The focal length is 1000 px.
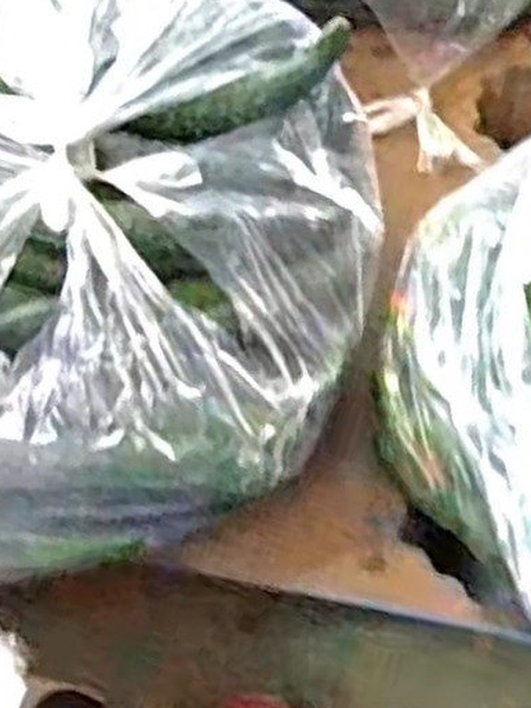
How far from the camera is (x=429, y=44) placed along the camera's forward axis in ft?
3.127

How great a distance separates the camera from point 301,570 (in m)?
0.748

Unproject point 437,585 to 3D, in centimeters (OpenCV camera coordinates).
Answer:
(12.5, 16.6, 73.4)

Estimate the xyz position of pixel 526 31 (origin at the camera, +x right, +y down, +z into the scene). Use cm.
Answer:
(27.2, -33.7, 101.0)

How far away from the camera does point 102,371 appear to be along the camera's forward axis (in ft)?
1.946

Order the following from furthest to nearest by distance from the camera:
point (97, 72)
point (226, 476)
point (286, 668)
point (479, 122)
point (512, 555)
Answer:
point (479, 122) → point (286, 668) → point (97, 72) → point (226, 476) → point (512, 555)

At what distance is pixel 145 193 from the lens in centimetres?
64.5

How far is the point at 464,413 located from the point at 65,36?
381 millimetres

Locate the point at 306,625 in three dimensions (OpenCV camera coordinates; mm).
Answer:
(35, 223, 851)

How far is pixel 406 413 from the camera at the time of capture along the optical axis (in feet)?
2.218

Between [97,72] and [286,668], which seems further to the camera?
[286,668]

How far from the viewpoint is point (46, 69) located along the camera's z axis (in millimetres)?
669

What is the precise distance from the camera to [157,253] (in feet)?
2.097

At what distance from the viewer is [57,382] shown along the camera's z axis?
0.593 meters

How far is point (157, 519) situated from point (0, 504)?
0.300 ft

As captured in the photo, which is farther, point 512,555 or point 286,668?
point 286,668

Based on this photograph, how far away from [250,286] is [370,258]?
9.8 cm

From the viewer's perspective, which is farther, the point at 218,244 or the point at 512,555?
the point at 218,244

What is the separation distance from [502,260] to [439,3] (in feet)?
1.405

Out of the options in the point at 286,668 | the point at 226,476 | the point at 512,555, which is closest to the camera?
the point at 512,555

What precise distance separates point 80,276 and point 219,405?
11.5 centimetres

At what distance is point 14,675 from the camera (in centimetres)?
63.6

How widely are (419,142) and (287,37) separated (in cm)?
24.0
